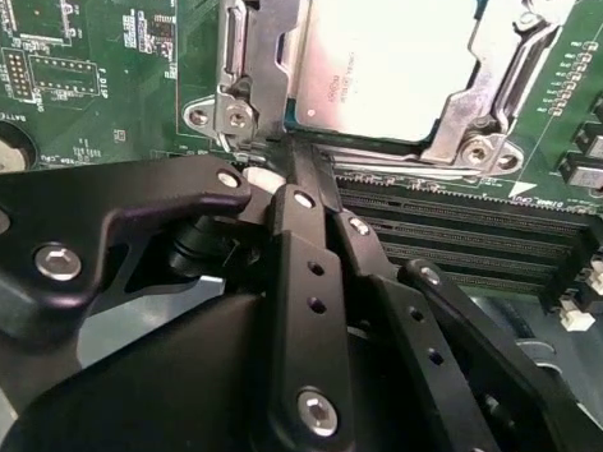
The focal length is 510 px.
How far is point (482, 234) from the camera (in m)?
0.172
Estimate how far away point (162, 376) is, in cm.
6.6
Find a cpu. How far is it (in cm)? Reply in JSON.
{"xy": [387, 36], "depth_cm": 12.5}
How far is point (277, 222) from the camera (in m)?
0.107
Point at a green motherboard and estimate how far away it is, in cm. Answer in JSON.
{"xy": [61, 17], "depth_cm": 13.9}
